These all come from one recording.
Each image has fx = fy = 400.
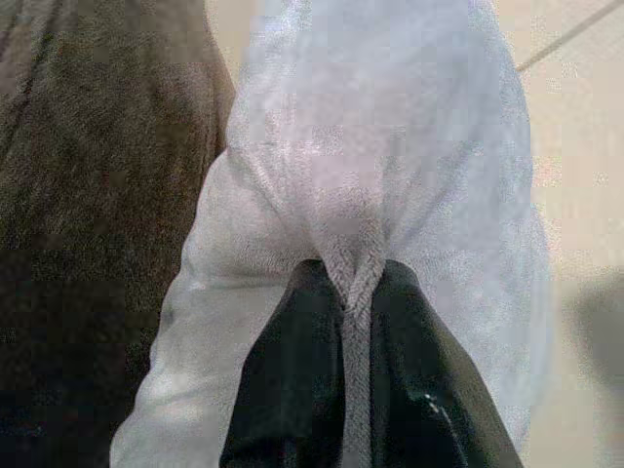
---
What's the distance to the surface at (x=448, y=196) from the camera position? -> approximately 108 millimeters
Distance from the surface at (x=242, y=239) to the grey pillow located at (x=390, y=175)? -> approximately 42 millimeters
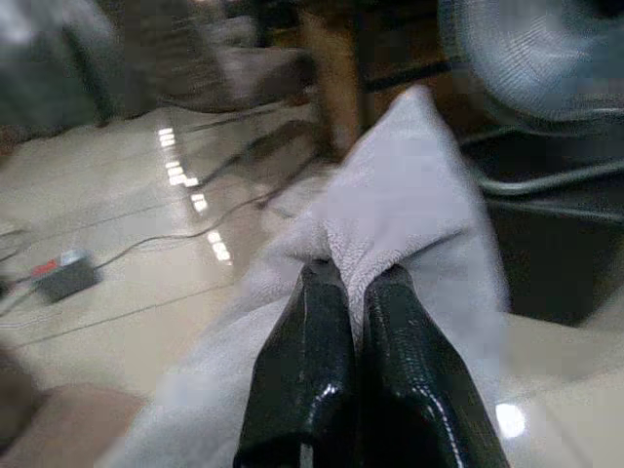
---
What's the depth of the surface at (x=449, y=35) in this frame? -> approximately 669 millimeters
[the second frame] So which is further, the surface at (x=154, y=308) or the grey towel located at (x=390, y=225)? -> the surface at (x=154, y=308)
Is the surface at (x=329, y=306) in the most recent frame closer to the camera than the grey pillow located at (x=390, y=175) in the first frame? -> yes
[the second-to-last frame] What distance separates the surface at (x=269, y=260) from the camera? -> approximately 105 millimeters
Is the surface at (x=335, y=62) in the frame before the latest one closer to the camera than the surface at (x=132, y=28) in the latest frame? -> yes
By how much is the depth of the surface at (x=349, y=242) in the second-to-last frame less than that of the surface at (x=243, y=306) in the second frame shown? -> 38 millimeters
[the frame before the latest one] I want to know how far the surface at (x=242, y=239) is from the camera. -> approximately 107 millimeters
